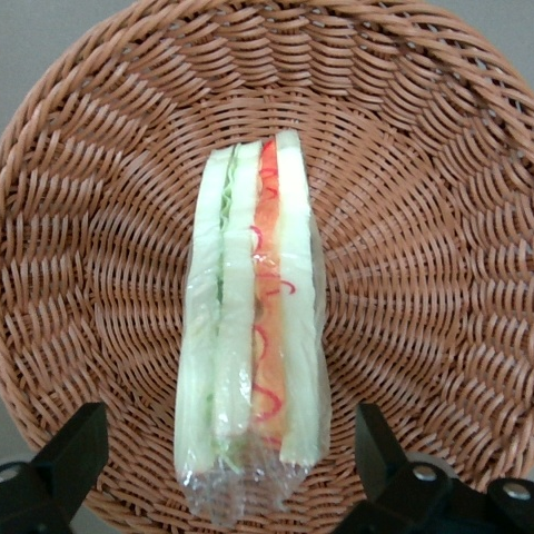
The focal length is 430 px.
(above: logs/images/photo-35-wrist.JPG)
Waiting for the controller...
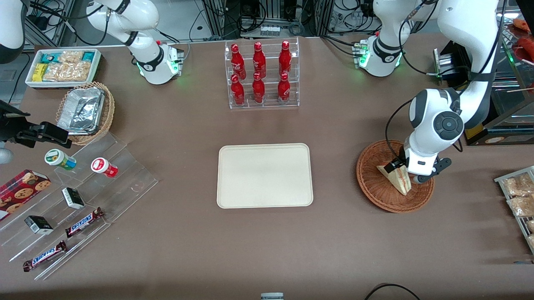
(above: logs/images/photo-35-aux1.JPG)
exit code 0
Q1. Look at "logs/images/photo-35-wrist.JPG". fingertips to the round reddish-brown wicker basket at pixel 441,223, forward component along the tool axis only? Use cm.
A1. 7.6

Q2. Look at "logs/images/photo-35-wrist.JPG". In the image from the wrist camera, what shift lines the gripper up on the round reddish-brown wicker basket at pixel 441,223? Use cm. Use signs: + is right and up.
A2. 10.5, 6.7

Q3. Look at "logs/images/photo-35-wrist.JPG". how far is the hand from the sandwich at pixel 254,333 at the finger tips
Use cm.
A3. 3.5

